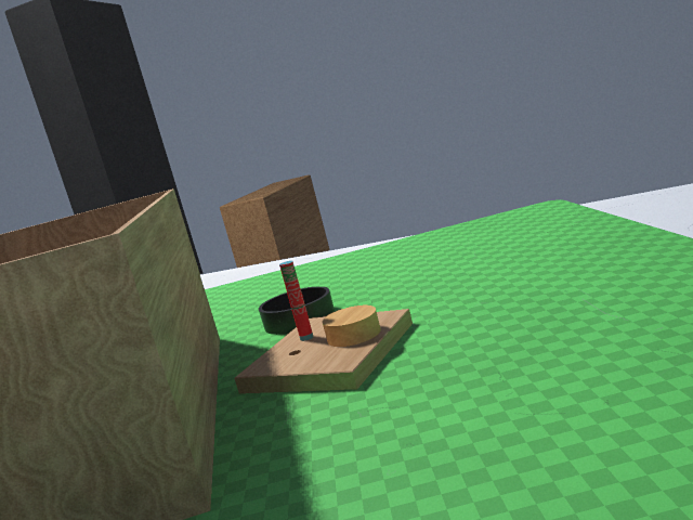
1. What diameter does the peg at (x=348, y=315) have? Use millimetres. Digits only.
31
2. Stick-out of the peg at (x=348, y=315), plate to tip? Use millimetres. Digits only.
12
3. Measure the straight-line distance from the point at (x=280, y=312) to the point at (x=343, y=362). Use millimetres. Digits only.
109
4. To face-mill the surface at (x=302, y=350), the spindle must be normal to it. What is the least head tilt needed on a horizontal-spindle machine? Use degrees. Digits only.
87
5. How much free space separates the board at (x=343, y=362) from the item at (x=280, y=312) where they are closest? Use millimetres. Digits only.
9
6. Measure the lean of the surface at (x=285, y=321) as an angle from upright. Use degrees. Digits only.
1
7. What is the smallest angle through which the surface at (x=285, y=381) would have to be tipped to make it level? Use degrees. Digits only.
90
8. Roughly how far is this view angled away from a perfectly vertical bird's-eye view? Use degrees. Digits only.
78
